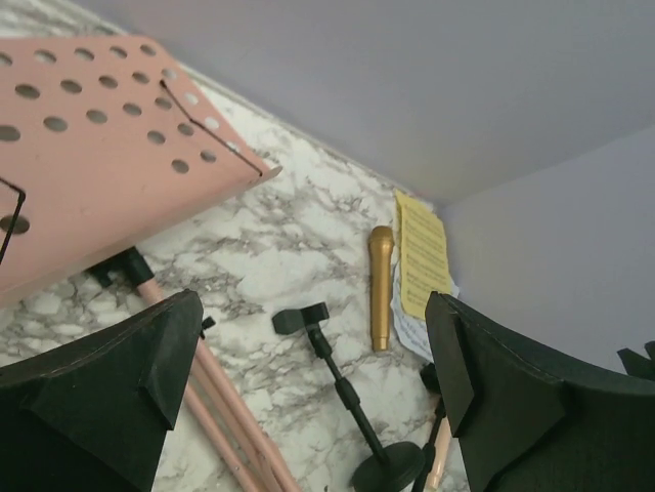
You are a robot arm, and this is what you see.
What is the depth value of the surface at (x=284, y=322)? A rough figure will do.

56 centimeters

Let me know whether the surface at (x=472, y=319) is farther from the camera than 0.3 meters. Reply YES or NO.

NO

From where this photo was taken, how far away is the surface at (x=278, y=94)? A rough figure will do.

65 centimeters

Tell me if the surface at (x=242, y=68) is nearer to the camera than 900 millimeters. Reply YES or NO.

YES

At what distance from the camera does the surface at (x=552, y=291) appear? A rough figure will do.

85 centimeters

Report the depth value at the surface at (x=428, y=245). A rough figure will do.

95 centimeters

